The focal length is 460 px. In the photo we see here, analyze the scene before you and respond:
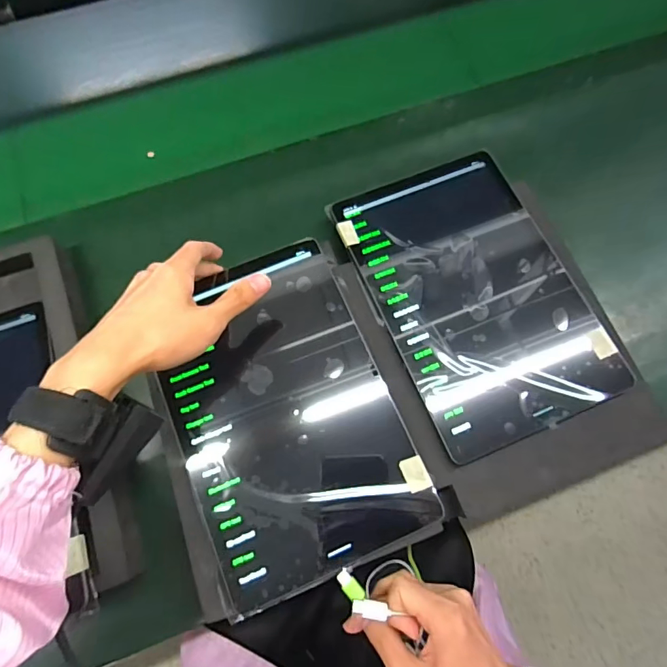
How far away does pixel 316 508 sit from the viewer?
345mm

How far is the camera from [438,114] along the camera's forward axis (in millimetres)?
491

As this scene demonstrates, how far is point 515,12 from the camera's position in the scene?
1.692 ft

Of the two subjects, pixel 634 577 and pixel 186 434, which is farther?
pixel 634 577

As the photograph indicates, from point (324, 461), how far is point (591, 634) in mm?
998

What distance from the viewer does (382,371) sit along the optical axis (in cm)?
37.6

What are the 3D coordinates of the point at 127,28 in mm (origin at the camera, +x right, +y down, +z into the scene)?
(-265, -392, 588)

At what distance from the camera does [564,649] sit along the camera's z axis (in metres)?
0.967

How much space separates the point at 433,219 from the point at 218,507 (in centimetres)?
30.4

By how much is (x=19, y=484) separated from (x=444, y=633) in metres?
0.262

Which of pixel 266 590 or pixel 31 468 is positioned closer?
pixel 31 468

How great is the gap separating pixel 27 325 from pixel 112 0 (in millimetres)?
443

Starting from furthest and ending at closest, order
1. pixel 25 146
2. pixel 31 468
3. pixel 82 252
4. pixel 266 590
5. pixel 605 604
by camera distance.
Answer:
pixel 605 604
pixel 25 146
pixel 82 252
pixel 266 590
pixel 31 468

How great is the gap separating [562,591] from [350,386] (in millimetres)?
965

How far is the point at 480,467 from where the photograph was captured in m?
0.357

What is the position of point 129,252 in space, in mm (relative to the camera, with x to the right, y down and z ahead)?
(-194, -78, 436)

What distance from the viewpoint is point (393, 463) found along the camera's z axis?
1.159ft

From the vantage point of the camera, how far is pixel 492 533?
1055mm

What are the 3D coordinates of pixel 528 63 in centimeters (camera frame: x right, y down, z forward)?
(21.3, -29.4, 49.9)

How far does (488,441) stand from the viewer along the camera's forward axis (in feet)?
1.171

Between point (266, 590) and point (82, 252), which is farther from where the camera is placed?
point (82, 252)

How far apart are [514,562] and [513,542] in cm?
4.2

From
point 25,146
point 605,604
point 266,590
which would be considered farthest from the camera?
point 605,604
